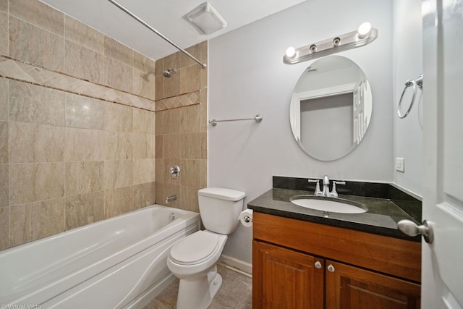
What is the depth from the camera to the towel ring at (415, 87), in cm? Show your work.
Opposite edges: (422, 74), (398, 116)
Real size across the line of sight: about 24.2 cm
Apparent size = sqrt((422 - 398)^2 + (116 - 74)^2) = 48 px
Focal length: about 160 px
Distance from the camera = focal length * real size / apparent size = 160 * 24.2 / 48 = 80.7 cm
